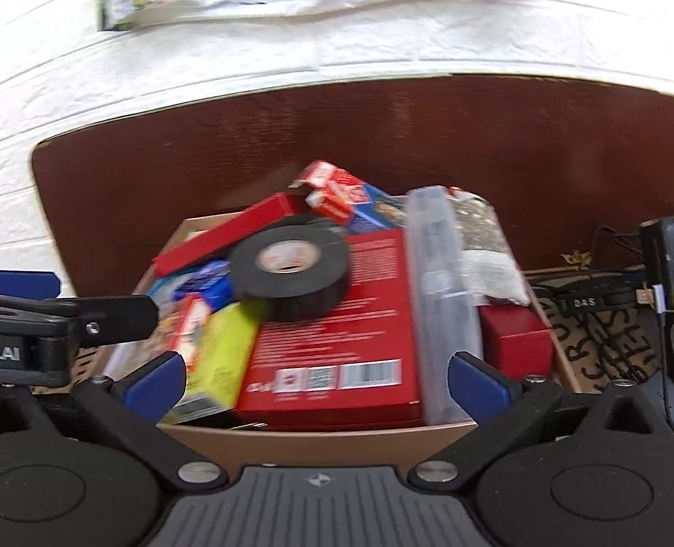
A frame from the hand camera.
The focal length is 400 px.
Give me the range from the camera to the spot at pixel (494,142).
~0.38 meters.
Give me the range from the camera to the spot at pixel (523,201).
~0.41 meters.
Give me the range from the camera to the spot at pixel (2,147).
~0.39 meters.
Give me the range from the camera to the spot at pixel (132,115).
~0.37 meters.
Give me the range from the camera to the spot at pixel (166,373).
~0.11 meters.
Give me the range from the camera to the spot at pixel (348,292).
~0.25 meters.
